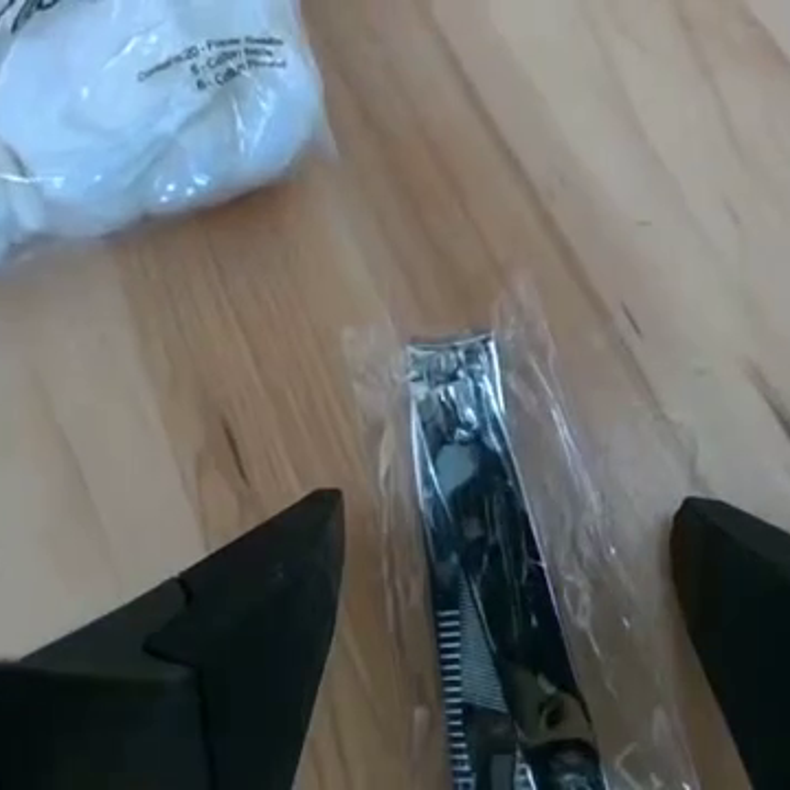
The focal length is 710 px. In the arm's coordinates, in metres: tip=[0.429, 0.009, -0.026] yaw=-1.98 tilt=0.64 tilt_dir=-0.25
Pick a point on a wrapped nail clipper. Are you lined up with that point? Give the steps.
Wrapped nail clipper: at (475, 527)
Where the gripper would land if lowered vertically: (511, 518)
Error right in the picture ≈ -0.005 m
Error up in the picture ≈ -0.002 m
Picture right, in the arm's axes = (cos(yaw), sin(yaw)) = (cos(-1.98), sin(-1.98)) = (-0.398, -0.917)
Picture up, in the arm's axes = (-sin(yaw), cos(yaw)) = (0.917, -0.398)
Move = error right · picture right + error up · picture up = -0.005 · (-0.398, -0.917) + (-0.002) · (0.917, -0.398) = (0.000, 0.005) m
Goal = tip + move = (0.429, 0.009) + (0.000, 0.005) = (0.429, 0.014) m
Distance to move = √(0.000² + 0.005²) = 0.005 m
Lined up (within 0.02 m)? 0.005 < 0.02, so yes
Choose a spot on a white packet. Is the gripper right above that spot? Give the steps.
White packet: at (91, 121)
Where the gripper would land if lowered vertically: (511, 518)
Error right in the picture ≈ -0.063 m
Error up in the picture ≈ 0.059 m
Picture right, in the arm's axes = (cos(yaw), sin(yaw)) = (cos(-1.98), sin(-1.98)) = (-0.398, -0.917)
Picture up, in the arm's axes = (-sin(yaw), cos(yaw)) = (0.917, -0.398)
Move = error right · picture right + error up · picture up = -0.063 · (-0.398, -0.917) + 0.059 · (0.917, -0.398) = (0.079, 0.034) m
Goal = tip + move = (0.429, 0.009) + (0.079, 0.034) = (0.508, 0.043) m
Distance to move = √(0.079² + 0.034²) = 0.086 m
Lined up (within 0.02 m)? 0.086 ≥ 0.02, so no
